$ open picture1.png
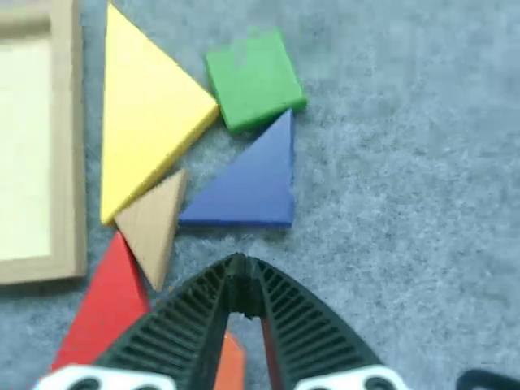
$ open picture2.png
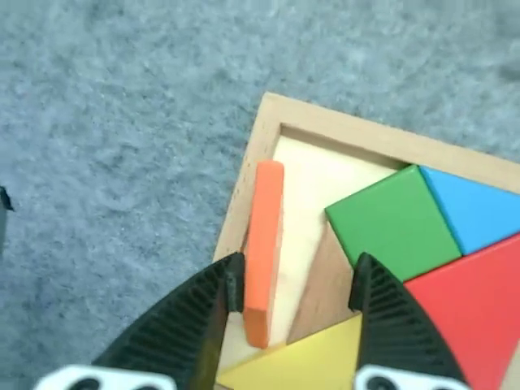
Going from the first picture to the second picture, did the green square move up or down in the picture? down
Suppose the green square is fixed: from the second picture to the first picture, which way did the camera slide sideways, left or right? right
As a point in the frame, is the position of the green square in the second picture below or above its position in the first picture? below
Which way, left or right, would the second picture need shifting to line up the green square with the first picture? left
